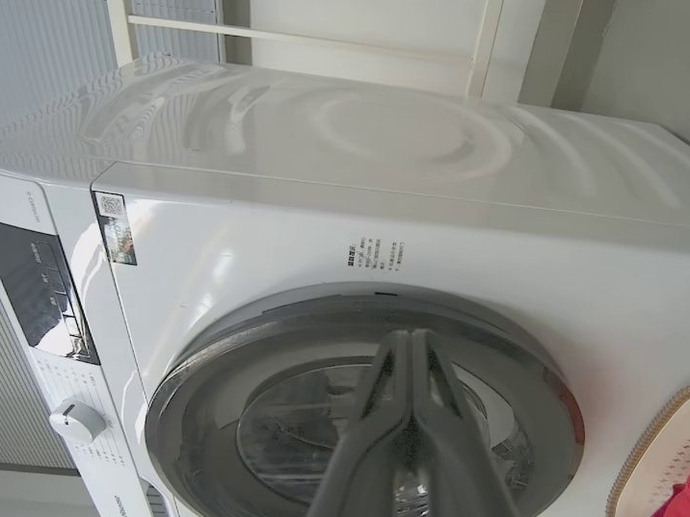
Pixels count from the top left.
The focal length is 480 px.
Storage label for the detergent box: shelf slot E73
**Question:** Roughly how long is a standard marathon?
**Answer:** A standard marathon is about 42.2 kilometres long.

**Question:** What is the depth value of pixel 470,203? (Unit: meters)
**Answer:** 0.421 m

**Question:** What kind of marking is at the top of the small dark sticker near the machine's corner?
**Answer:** A QR code

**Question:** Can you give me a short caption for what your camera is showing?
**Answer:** A gripper in front of a white front-loading washing machine, seen on its side.

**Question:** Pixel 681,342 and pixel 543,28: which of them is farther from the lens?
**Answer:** pixel 543,28

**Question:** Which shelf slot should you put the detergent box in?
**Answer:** Slot E73

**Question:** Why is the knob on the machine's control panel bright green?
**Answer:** It isn't green; it's white.

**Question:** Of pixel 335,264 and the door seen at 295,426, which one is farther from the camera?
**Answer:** the door seen at 295,426

